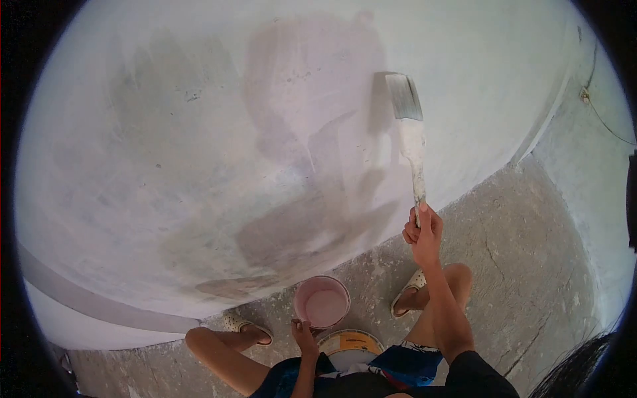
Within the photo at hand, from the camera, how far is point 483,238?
897mm

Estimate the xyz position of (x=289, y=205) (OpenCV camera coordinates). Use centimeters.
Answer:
(-7.8, 0.7, 39.7)

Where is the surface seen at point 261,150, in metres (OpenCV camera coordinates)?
(-0.094, -0.071, 0.267)

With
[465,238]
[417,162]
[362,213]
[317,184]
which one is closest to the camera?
[417,162]

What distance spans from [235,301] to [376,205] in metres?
0.72

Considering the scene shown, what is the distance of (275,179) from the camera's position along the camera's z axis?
0.33 meters

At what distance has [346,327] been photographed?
0.79 m

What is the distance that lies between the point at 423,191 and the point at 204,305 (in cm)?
92.5

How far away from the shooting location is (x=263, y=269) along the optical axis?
0.59 m

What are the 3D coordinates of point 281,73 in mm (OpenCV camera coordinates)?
(-53, -144, 192)

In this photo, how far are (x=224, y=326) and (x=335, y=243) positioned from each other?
70.2cm

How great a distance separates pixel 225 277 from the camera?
0.52 m

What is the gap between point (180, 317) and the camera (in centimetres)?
64.8

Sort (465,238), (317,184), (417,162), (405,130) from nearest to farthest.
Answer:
(405,130) → (417,162) → (317,184) → (465,238)

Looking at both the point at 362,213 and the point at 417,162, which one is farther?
the point at 362,213

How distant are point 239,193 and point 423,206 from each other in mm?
300

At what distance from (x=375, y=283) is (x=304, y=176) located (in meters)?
0.71

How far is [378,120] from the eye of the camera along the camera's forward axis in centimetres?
31.9

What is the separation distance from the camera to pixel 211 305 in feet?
2.36

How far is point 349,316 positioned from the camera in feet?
2.62

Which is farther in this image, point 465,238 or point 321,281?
point 465,238

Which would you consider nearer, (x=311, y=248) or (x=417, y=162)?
(x=417, y=162)

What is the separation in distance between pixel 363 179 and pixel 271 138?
0.24 meters
